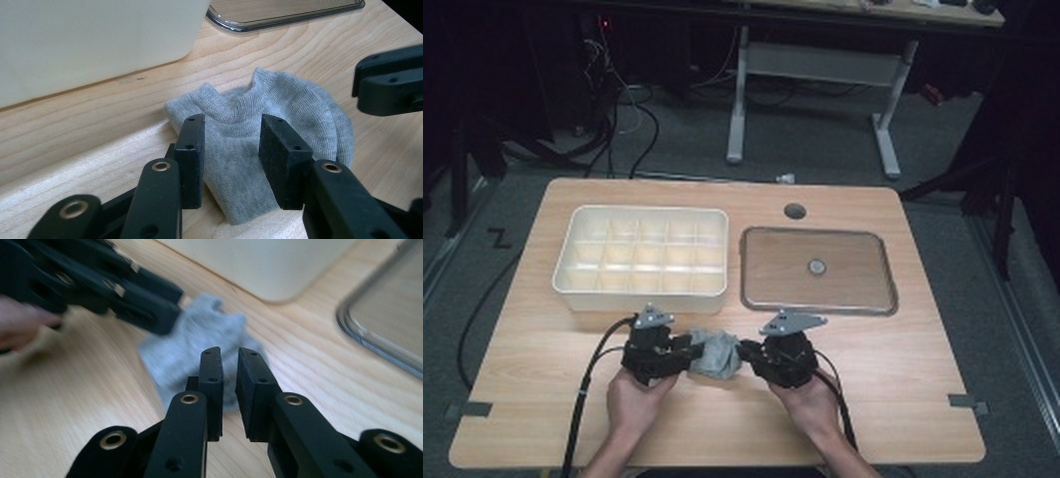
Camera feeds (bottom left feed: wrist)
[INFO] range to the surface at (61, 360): 19.6 cm
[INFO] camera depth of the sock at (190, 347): 16.2 cm
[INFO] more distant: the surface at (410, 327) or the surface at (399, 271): the surface at (399, 271)
